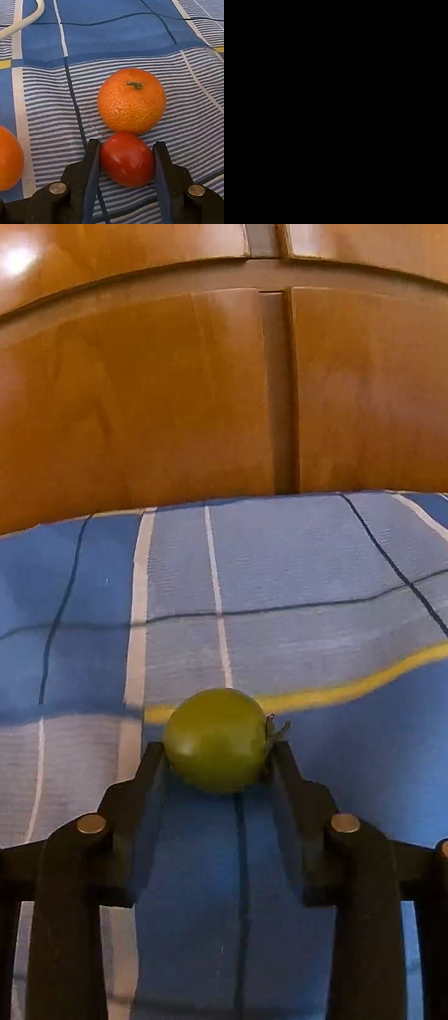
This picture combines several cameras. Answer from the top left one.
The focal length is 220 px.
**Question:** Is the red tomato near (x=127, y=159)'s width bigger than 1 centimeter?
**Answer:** yes

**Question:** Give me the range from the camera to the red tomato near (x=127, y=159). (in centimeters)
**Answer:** Around 10.5 centimeters.

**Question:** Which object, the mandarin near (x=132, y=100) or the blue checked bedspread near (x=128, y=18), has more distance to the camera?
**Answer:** The more distant is the blue checked bedspread.

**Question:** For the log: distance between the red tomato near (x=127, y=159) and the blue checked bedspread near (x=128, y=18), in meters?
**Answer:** The distance is about 0.140 meters.

